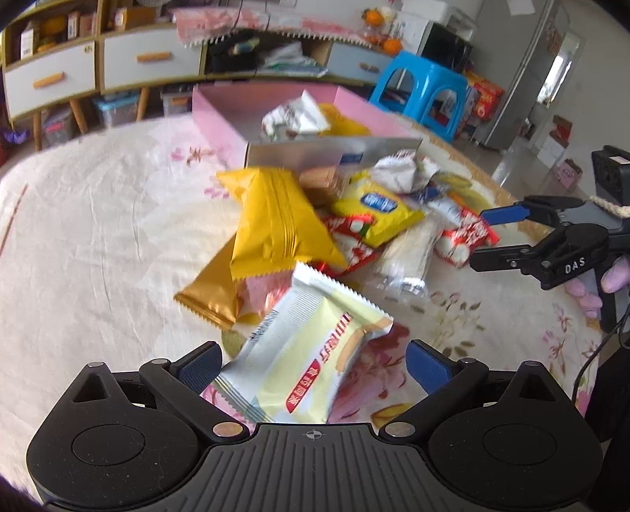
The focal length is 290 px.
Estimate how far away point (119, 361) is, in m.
0.142
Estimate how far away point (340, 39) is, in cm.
97.9
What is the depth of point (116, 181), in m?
0.235
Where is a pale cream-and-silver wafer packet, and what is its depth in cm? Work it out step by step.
Position in the image: (310, 354)
Edge pixels: (258, 325), (341, 383)
Size in pixels = sqrt((341 - 258)^2 + (383 - 325)^2) = 101 px
True size ≈ 4.9 cm
Distance = focal length * true size / size in pixels = 290 * 4.9 / 101 = 14.1 cm
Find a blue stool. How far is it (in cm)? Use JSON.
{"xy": [425, 91], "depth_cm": 98.0}
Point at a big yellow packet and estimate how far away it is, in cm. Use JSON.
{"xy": [275, 220], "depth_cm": 17.7}
